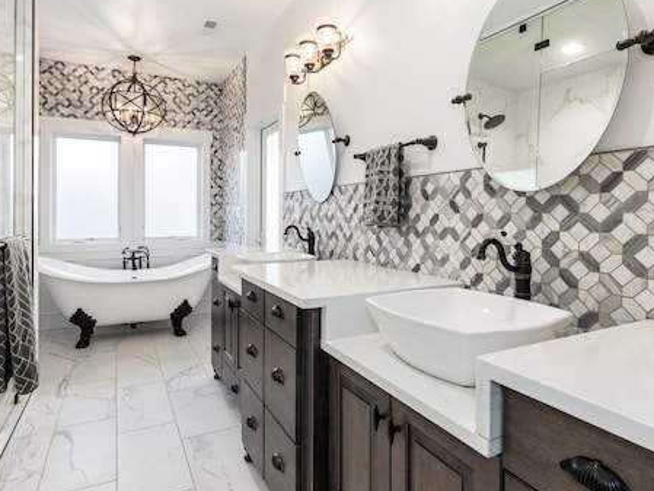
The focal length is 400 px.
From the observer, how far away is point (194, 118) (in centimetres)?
473

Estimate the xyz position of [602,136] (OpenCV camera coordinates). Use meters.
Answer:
(0.76, -0.31, 1.14)

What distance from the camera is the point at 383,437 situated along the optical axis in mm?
1118

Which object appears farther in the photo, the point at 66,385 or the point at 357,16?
the point at 66,385

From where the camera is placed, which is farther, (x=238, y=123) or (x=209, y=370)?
(x=238, y=123)

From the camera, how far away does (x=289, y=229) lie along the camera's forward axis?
3004 millimetres

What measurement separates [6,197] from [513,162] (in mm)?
2515

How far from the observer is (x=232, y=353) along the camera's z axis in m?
2.43

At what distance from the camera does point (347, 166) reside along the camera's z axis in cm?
237

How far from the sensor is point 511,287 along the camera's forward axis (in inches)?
56.1

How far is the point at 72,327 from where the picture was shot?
411cm

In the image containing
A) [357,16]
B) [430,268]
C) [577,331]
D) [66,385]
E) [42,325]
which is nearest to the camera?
[577,331]

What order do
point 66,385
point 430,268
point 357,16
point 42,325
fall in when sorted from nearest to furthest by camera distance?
1. point 430,268
2. point 357,16
3. point 66,385
4. point 42,325

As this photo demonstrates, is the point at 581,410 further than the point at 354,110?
No

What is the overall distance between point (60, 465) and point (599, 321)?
2334 mm

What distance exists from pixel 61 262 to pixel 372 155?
359 cm

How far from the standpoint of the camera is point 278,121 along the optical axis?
329cm

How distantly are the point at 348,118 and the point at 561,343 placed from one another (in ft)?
5.83

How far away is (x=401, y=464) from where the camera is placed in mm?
1059

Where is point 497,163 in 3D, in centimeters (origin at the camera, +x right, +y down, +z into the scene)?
(60, -29, 144)

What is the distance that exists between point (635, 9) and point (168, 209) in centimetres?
460

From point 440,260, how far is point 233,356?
4.46 feet

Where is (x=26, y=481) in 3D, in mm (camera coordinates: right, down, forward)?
(-1356, 1059, 1807)
